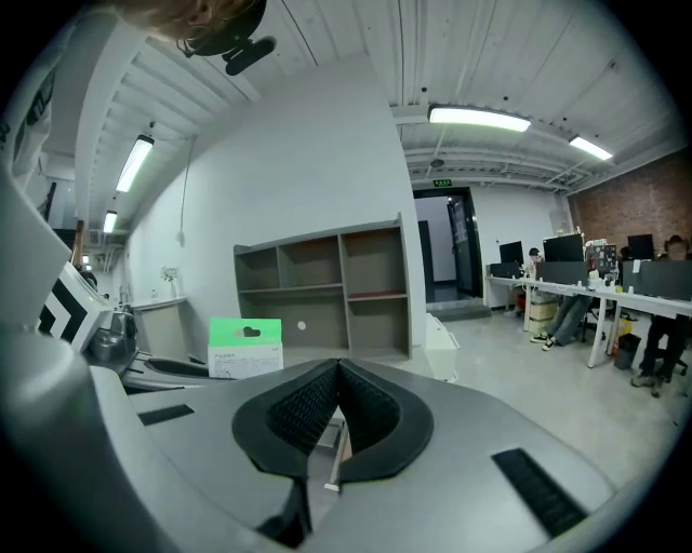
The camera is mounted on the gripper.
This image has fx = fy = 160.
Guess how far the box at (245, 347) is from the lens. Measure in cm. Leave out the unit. 13.0
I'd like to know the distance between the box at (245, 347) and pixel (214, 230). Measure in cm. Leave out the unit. 129.1
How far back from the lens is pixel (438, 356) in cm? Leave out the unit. 94.4
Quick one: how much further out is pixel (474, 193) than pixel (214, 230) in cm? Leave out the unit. 167.6
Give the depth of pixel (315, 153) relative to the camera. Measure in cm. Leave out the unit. 78.3
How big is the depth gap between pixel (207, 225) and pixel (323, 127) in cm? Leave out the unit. 26.8
